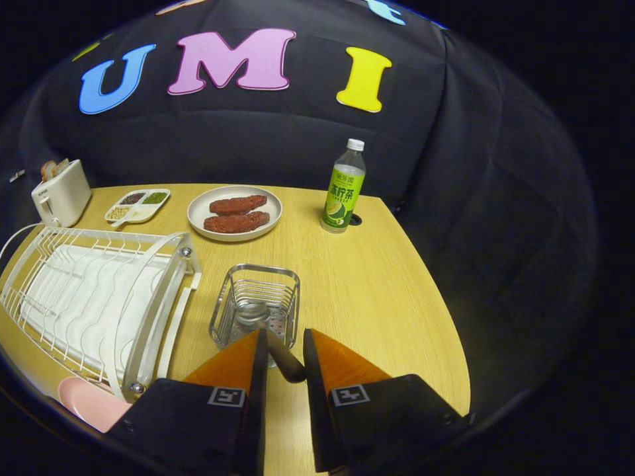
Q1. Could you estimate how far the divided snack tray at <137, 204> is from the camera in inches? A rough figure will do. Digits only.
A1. 14

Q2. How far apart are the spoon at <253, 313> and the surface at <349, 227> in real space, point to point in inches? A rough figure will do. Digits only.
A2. 12

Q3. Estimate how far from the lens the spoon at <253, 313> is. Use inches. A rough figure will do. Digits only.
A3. 8

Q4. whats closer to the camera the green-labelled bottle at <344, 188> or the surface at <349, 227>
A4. green-labelled bottle at <344, 188>

